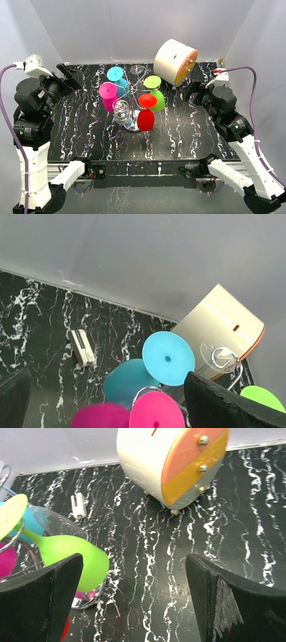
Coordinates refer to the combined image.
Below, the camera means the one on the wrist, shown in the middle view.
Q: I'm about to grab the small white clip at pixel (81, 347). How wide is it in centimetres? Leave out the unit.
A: 4.4
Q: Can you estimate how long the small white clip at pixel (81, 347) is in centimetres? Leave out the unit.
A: 10.3
